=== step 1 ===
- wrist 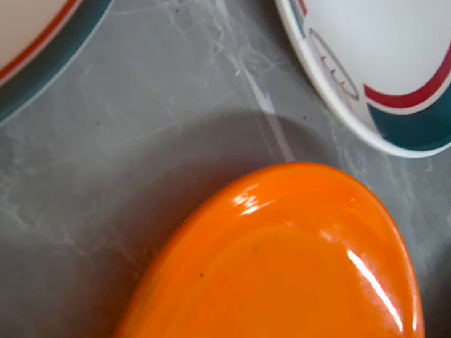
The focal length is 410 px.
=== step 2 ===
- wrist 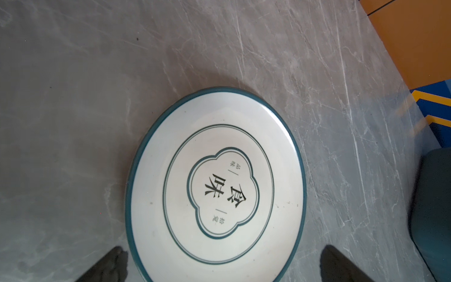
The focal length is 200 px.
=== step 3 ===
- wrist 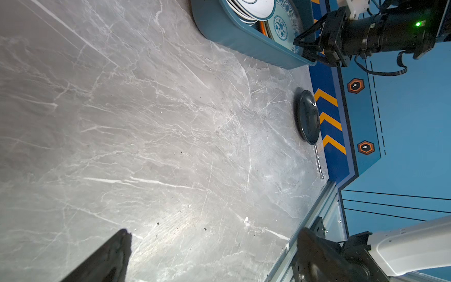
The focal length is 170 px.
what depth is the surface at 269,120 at Depth: 398 millimetres.
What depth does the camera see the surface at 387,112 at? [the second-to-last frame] It's 389 millimetres away.
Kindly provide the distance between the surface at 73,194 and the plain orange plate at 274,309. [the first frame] The distance is about 82 millimetres.
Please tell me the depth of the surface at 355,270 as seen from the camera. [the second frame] I'd say 77 millimetres.
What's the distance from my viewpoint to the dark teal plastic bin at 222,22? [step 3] The dark teal plastic bin at 222,22 sits about 234 millimetres away.
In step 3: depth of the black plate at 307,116 Roughly 540 millimetres.
